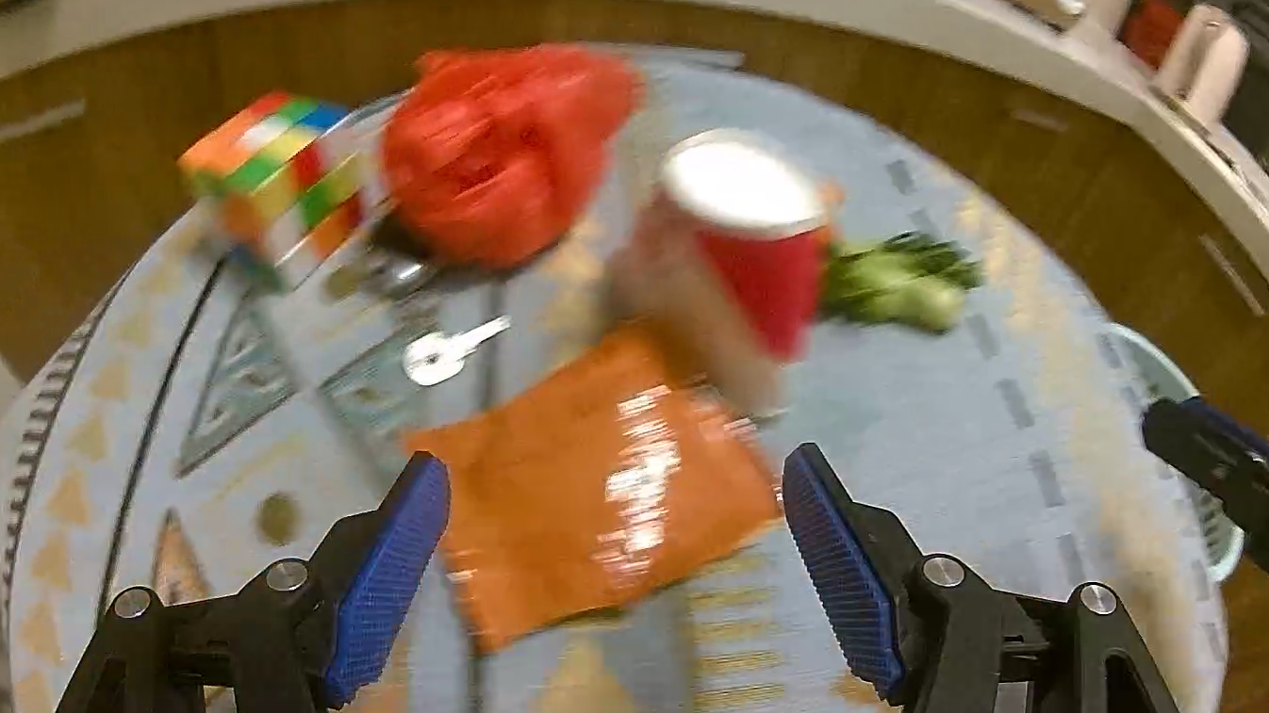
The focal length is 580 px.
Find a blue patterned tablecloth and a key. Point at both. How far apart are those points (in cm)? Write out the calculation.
Blue patterned tablecloth: at (949, 462), depth ~ 20.1 cm
Key: at (452, 351), depth ~ 20.7 cm
Difference in the image plane ~ 20.0 cm
Depth difference = 20.7 - 20.1 = 0.6 cm
Straight-line distance = sqrt(difference in the image plane**2 + depth difference**2) = sqrt(20.0**2 + 0.6**2) = 20.0 cm
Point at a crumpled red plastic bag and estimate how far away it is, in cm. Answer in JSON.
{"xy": [505, 158], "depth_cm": 20.6}
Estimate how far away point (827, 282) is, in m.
0.236
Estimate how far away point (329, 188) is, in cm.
21.3
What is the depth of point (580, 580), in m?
0.150
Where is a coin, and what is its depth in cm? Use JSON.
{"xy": [279, 515], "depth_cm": 15.6}
